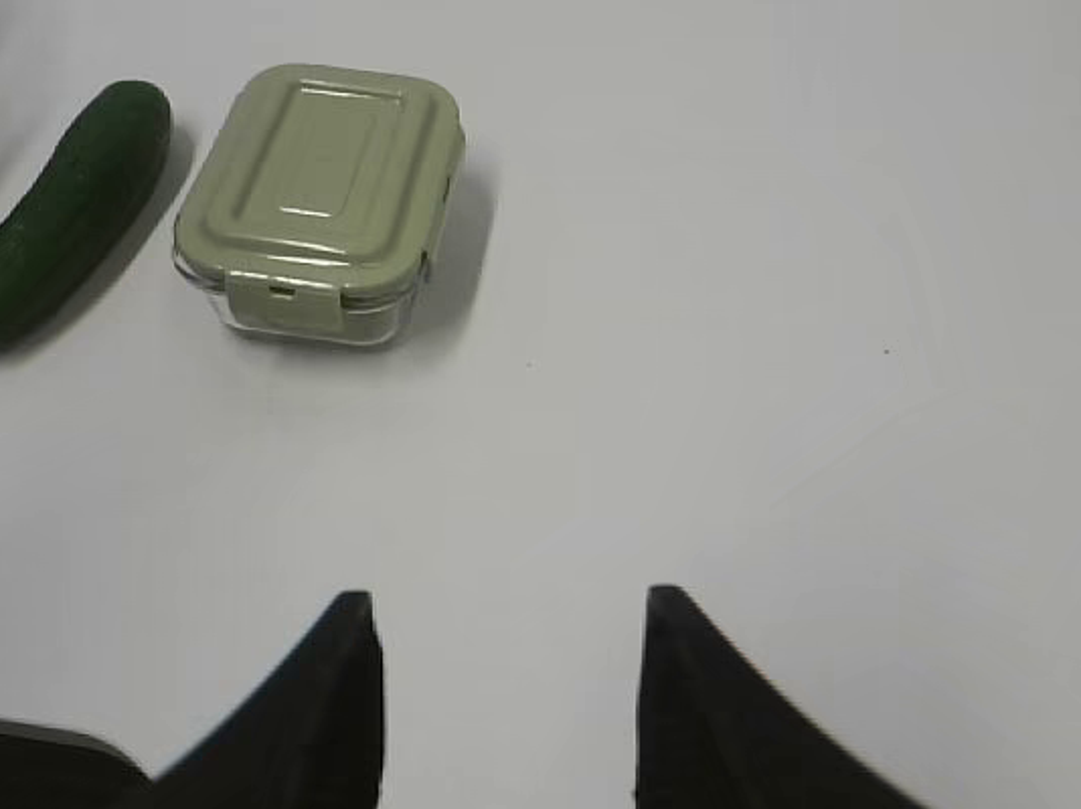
### What depth would a depth sensor at the camera report for the cucumber at (x=94, y=187)? [cm]
Close to 44.4 cm.

### How wide should I open the fingers to get around the sage-green lunch box at (x=310, y=221)? [cm]
Maybe 10.6 cm.

### Tell me the distance from the viewpoint to the sage-green lunch box at (x=310, y=221). [cm]
Roughly 40.5 cm.

### If you stretched a string from the cucumber at (x=94, y=187) straight to the sage-green lunch box at (x=310, y=221), how long would it be? [cm]
I get 11.4 cm.

